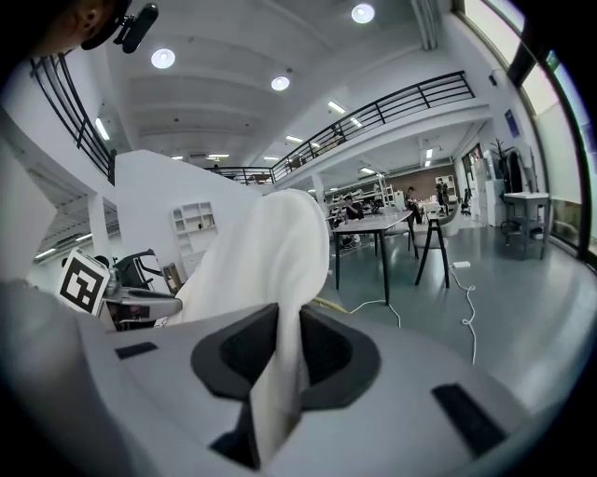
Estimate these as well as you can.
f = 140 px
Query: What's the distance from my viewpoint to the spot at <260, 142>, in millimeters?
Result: 5831
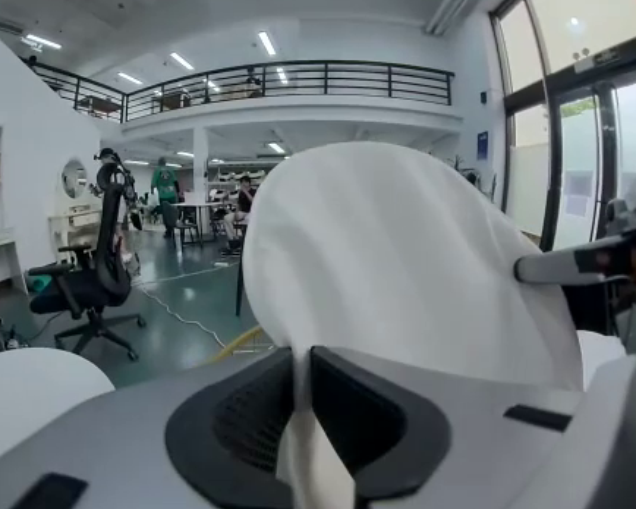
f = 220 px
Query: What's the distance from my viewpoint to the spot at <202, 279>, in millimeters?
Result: 2150
